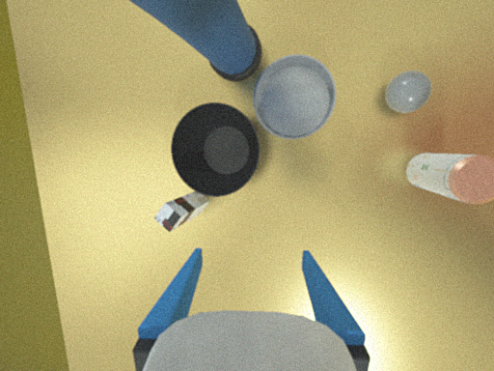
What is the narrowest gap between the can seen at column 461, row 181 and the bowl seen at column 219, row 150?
222 millimeters
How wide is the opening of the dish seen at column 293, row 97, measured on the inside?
117 millimeters
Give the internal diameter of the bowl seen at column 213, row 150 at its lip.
140 millimeters
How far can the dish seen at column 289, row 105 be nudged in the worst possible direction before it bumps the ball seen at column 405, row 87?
70 millimeters
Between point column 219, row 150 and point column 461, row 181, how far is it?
343 millimeters
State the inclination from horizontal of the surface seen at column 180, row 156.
75°
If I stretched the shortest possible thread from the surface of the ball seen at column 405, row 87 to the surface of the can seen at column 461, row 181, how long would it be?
65 millimeters
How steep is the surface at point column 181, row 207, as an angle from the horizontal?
90°
